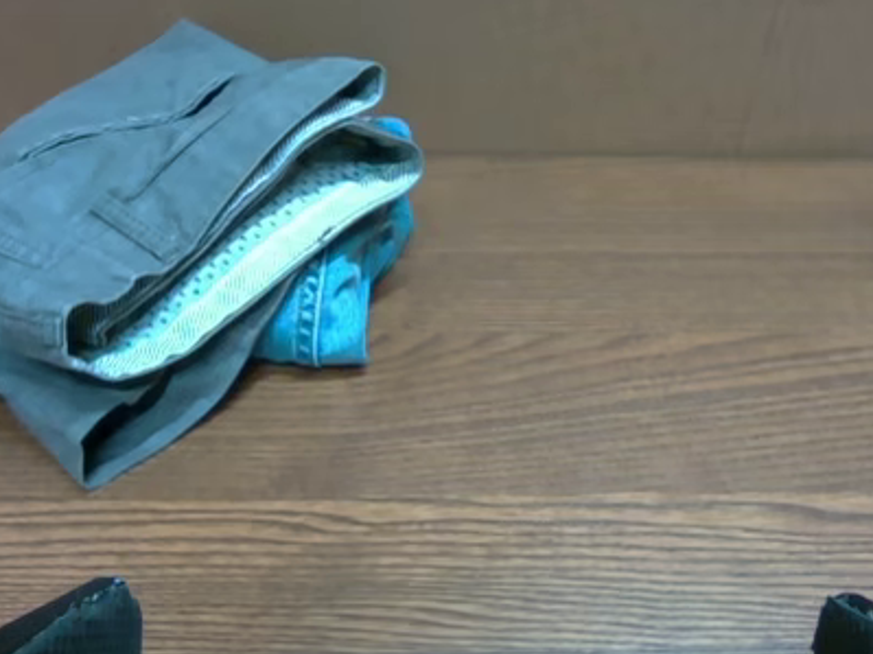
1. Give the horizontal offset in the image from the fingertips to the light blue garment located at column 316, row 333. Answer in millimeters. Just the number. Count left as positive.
85
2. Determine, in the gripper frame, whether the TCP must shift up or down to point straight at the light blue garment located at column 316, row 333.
down
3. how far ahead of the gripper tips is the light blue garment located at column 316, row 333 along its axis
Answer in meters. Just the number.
0.263
